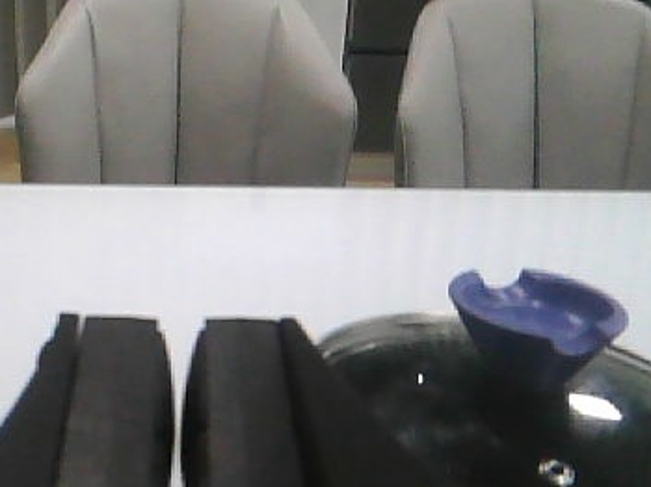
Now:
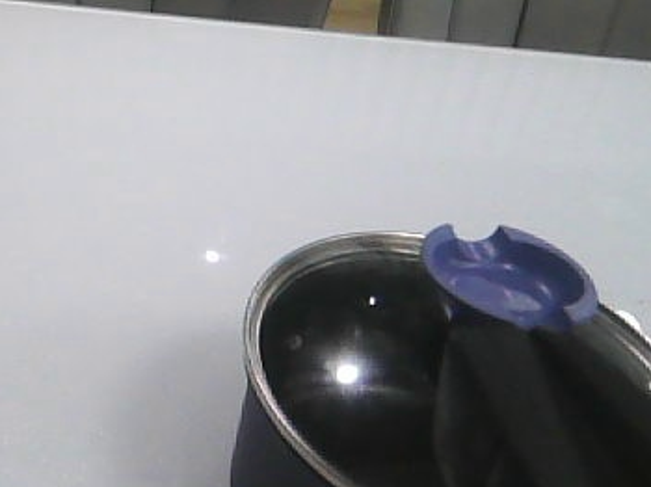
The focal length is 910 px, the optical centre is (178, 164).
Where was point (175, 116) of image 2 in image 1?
[205, 266]
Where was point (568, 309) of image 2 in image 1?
[598, 325]
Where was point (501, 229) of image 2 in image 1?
[525, 272]
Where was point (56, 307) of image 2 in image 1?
hidden
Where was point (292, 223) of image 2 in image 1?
hidden
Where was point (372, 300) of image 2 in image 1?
[420, 378]
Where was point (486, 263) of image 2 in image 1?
[515, 302]
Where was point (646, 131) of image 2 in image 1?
out of view
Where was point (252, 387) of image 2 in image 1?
hidden
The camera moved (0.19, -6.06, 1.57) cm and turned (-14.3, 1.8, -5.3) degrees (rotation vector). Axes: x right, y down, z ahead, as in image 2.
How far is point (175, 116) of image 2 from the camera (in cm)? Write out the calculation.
In image 1: (205, 266)
Lens distortion: small
Corrected for the turn = (205, 266) rotated by (14.3, -1.8, 5.3) degrees = (177, 39)
Shift in y = 39 − 116 = -77 px
Pixels from centre = 39 − 164 = -125 px
Depth = (focal length × move down − pixels from centre × move ahead) ÷ shift = (910 × (-6.06) − (-125) × 1.57) ÷ (-77) = (-5514.6 − (-196.25)) ÷ (-77) = -5318.35 ÷ (-77) = 69.1 cm
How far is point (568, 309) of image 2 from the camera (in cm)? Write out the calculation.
In image 1: (598, 325)
Lens distortion: small
Corrected for the turn = (598, 325) rotated by (14.3, -1.8, 5.3) degrees = (551, 131)
Shift in y = 131 − 309 = -178 px
Pixels from centre = 131 − 164 = -33 px
Depth = (focal length × move down − pixels from centre × move ahead) ÷ shift = (910 × (-6.06) − (-33) × 1.57) ÷ (-178) = (-5514.6 − (-51.81)) ÷ (-178) = -5462.79 ÷ (-178) = 30.7 cm
